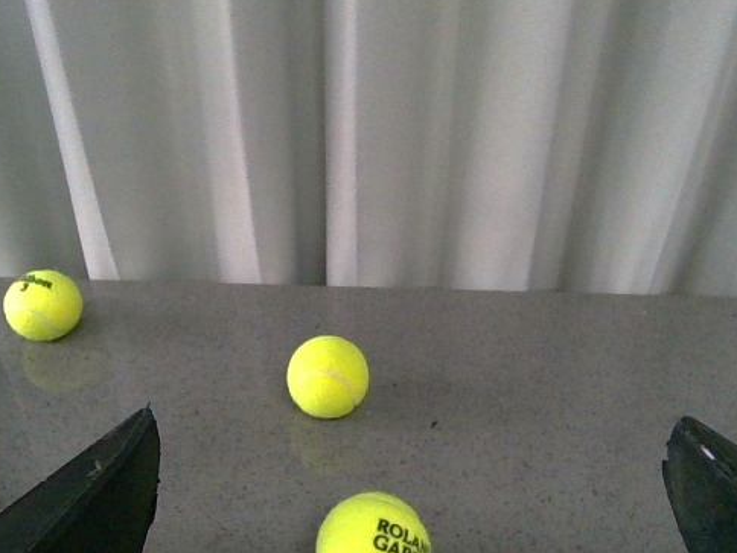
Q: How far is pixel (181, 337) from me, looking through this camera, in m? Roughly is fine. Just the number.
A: 0.60
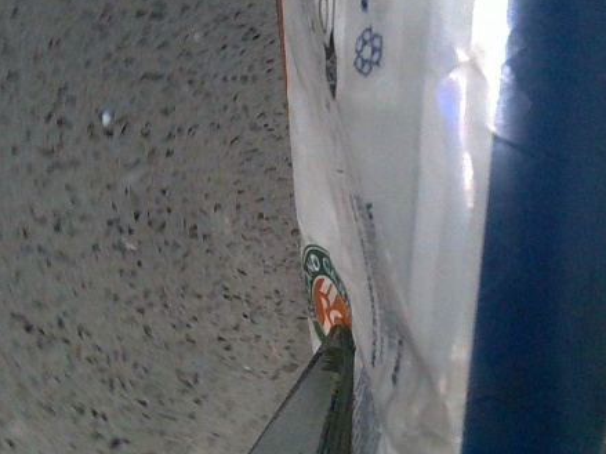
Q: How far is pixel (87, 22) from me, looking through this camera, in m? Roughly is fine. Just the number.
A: 0.13
